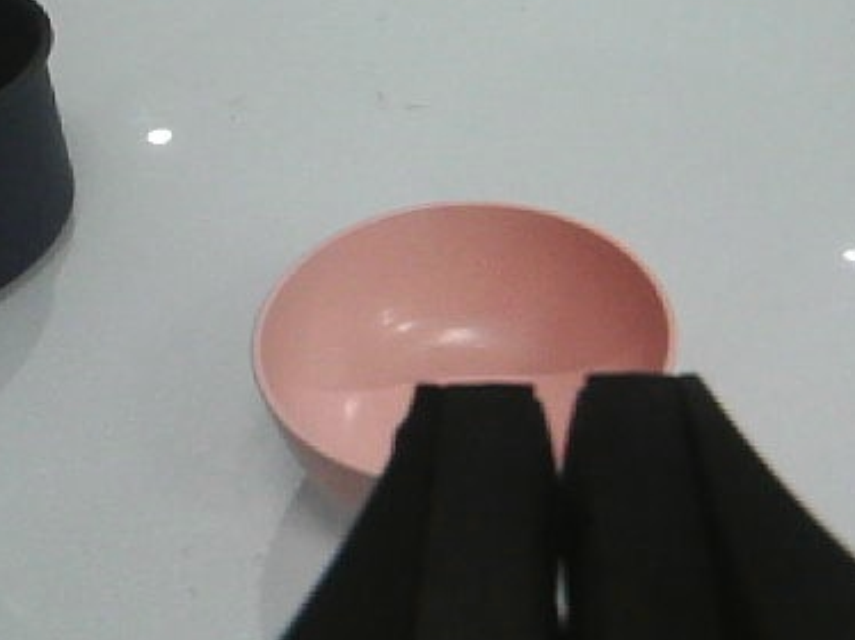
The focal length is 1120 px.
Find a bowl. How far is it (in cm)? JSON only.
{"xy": [460, 291], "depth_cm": 40.9}
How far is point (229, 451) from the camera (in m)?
0.386
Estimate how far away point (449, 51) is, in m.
0.638
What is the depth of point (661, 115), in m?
0.581
